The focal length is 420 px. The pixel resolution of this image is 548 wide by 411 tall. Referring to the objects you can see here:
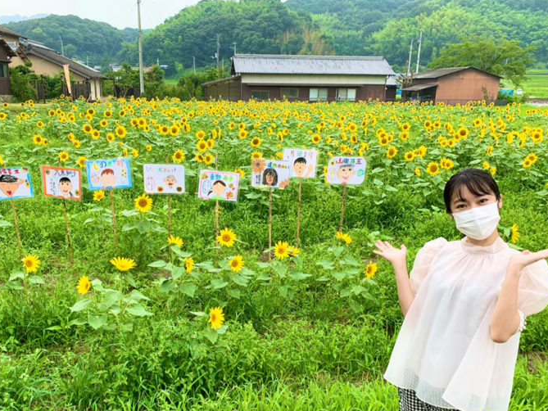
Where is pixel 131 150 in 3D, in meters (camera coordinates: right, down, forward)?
(-2.16, -0.84, 6.24)

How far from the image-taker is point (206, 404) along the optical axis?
2.06 metres

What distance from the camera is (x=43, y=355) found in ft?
8.43

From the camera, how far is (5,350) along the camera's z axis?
7.89ft

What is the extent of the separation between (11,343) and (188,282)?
116cm

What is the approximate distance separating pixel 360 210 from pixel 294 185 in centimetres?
103

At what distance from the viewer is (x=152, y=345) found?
2376mm

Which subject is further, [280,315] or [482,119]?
[482,119]

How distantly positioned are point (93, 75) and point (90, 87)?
254cm

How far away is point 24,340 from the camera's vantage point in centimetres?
266

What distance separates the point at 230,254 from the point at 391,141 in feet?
13.6

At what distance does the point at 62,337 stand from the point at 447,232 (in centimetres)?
356

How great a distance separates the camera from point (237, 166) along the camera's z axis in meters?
6.49

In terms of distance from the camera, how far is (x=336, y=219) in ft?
15.5

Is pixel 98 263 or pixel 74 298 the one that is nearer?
pixel 74 298

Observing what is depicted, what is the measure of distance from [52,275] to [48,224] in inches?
40.3

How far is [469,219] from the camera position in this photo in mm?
1531

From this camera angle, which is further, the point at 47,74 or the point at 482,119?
the point at 47,74

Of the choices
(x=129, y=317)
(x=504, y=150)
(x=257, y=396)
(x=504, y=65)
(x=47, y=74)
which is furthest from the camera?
(x=504, y=65)

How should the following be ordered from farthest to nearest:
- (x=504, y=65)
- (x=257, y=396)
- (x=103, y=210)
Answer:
1. (x=504, y=65)
2. (x=103, y=210)
3. (x=257, y=396)

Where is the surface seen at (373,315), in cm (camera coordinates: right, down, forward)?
(70, 79, 299)

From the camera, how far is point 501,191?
537 cm

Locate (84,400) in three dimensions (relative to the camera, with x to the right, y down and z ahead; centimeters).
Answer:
(-102, 105, 219)
